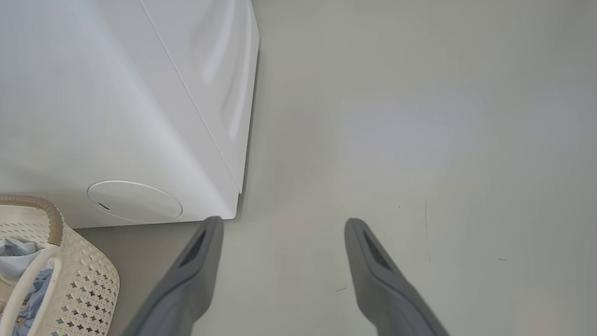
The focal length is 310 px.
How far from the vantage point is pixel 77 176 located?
298 millimetres

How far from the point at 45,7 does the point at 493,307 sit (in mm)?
428

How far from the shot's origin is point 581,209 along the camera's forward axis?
0.35 m

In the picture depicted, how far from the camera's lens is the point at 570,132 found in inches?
16.33

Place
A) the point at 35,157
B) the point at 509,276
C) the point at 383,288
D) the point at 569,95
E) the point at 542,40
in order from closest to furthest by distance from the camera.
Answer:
1. the point at 383,288
2. the point at 35,157
3. the point at 509,276
4. the point at 569,95
5. the point at 542,40

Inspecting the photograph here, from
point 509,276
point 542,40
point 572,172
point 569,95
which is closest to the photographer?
point 509,276

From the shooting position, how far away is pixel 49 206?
298mm

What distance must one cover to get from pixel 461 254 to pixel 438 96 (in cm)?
24.8

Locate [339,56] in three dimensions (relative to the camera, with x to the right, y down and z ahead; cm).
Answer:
(7.3, -20.2, 57.6)

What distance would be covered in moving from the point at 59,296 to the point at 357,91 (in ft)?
1.55

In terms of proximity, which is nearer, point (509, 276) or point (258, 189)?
point (509, 276)

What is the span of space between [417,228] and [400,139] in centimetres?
13.6

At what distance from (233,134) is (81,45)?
228 millimetres

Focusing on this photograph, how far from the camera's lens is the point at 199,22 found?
1.025 ft

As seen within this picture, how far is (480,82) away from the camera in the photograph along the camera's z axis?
488 mm

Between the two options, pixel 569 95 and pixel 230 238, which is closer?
pixel 230 238

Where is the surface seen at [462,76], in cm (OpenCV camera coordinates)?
(25.2, -14.1, 50.1)

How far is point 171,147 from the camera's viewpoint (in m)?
0.26

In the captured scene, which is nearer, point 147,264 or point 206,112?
point 206,112

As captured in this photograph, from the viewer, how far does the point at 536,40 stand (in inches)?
20.69

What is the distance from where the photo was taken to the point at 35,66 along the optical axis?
7.43 inches

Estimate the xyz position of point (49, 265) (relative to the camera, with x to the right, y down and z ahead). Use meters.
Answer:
(-0.244, 0.096, 0.278)

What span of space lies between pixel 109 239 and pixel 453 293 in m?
0.43
